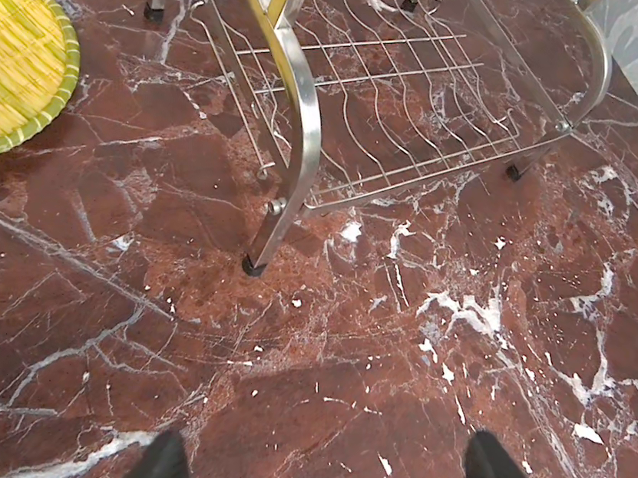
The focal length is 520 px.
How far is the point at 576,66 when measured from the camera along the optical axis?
701 millimetres

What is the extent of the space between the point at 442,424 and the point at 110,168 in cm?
29.0

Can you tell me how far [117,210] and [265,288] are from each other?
11.2 cm

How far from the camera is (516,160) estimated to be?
524 mm

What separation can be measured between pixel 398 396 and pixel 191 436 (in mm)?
144

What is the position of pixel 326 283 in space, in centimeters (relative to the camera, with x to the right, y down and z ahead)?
(0.7, 2.9, 39.4)

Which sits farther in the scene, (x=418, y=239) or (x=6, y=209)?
(x=418, y=239)

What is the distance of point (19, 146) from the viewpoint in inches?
13.61

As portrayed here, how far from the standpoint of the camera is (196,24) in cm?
45.0

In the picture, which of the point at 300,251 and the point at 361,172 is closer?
the point at 300,251

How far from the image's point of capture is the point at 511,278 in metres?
0.47

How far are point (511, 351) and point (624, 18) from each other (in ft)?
2.14

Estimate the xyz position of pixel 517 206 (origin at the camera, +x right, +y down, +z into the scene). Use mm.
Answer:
(204, -33, 521)

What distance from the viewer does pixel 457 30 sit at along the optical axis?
2.031 feet

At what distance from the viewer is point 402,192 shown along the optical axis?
463 mm

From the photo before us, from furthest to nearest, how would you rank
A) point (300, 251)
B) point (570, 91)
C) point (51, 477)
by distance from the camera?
point (570, 91), point (300, 251), point (51, 477)

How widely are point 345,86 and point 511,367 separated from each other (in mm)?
277

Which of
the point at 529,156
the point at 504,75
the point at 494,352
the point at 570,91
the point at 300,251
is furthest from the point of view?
the point at 570,91

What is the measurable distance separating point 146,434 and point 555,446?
303 millimetres

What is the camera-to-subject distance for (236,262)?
37.2 centimetres

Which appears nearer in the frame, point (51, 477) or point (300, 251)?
point (51, 477)

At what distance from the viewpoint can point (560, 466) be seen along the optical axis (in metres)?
0.41

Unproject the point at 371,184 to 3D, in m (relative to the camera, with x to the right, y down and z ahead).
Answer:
(0.048, -0.047, 0.454)
